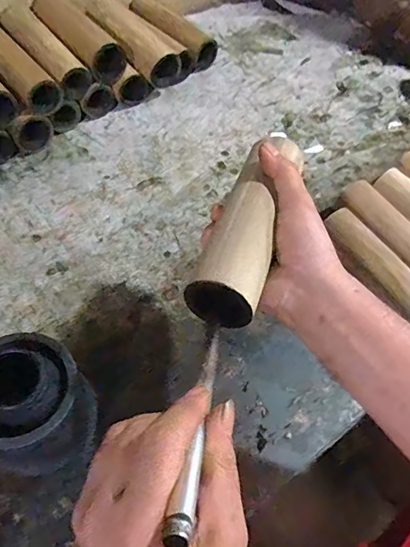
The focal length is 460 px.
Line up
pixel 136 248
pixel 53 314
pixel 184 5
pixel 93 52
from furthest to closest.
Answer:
pixel 184 5
pixel 93 52
pixel 136 248
pixel 53 314

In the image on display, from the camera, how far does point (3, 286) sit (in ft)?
1.80

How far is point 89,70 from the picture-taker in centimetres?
66.1

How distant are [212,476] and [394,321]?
0.597 feet

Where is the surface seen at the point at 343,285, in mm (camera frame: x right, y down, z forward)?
(101, 9, 336)

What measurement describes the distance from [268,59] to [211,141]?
0.23m

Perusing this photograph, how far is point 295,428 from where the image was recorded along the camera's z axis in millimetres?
470

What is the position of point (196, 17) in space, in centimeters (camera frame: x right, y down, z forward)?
(-1.6, -47.3, 88.0)

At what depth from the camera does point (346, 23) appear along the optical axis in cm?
90.1

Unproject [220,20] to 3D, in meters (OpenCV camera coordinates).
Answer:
(0.028, -0.469, 0.883)

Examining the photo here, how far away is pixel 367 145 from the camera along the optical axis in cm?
72.7

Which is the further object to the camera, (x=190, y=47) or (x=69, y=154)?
(x=190, y=47)

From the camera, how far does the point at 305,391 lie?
1.629 ft

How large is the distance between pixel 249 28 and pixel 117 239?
0.52 metres

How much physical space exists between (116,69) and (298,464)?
0.58 metres

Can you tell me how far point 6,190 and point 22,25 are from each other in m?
0.25

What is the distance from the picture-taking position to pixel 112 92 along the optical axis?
27.57 inches

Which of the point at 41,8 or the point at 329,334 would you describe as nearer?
the point at 329,334

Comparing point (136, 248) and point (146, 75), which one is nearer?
point (136, 248)

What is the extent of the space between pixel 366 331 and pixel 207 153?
44.3 centimetres

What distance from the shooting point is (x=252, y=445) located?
462 millimetres

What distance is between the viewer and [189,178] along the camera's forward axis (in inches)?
26.25

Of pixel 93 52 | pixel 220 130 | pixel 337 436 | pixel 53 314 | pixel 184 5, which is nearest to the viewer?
pixel 337 436
